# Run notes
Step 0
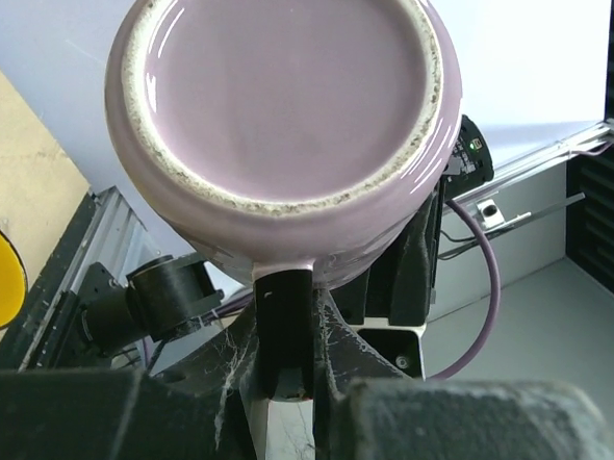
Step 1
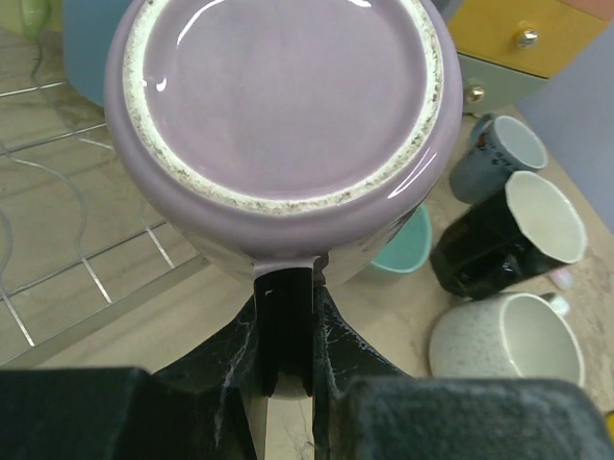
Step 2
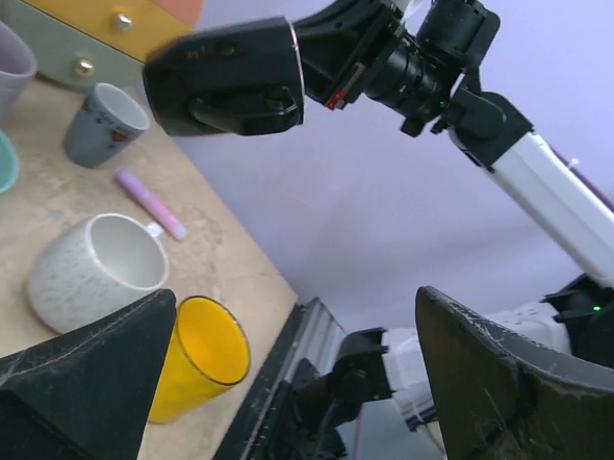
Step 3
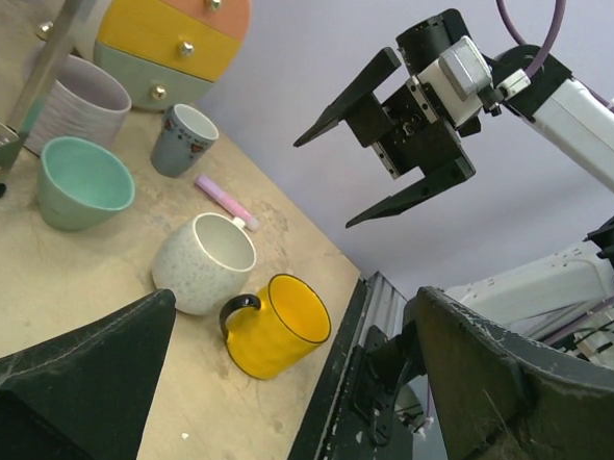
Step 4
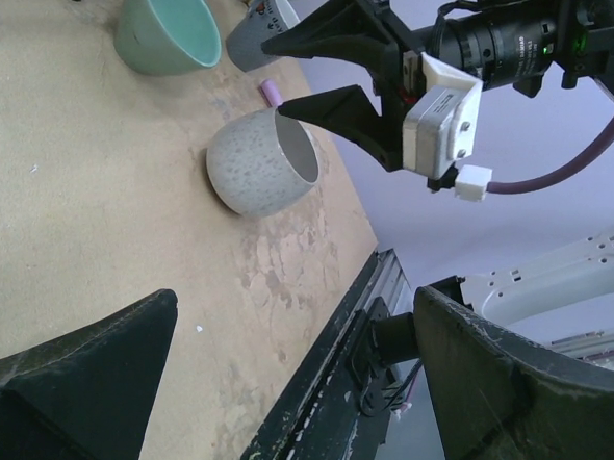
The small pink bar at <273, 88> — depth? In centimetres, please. 56.9
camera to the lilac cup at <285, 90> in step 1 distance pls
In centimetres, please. 8.9
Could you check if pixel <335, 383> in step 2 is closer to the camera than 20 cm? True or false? False
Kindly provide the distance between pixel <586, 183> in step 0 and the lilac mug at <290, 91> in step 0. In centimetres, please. 324.8
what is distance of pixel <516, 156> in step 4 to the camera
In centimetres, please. 70.5
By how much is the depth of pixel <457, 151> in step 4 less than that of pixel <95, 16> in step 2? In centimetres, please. 24.5
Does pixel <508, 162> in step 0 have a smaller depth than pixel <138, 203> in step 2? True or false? False
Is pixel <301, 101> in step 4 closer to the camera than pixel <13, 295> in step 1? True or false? False
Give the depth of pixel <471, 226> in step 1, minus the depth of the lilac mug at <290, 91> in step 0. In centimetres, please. 24.6
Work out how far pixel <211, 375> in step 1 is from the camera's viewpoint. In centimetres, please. 7.3
